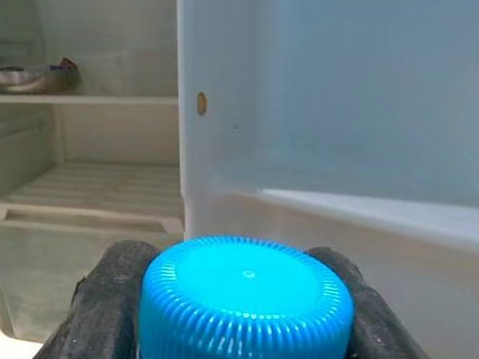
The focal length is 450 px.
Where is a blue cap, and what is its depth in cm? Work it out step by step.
Position in the image: (246, 318)
Opposite edges: (139, 315), (344, 352)
Apparent span = √((344 - 139)² + (352 - 315)²) = 208 px
True span ≈ 3.0 cm
Distance from the camera = focal length · true span / apparent span = 450 · 3.0 / 208 = 6.5 cm
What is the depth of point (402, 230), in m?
0.25
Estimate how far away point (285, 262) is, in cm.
7.4
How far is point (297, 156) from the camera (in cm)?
34.7
